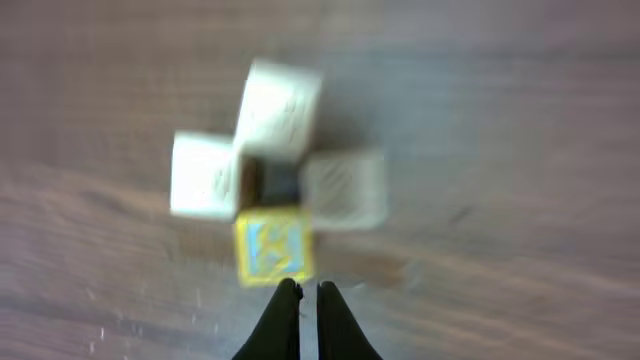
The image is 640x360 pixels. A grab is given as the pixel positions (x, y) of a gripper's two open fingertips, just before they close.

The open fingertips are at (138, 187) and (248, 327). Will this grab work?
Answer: No

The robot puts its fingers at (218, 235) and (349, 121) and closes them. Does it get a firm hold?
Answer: Yes

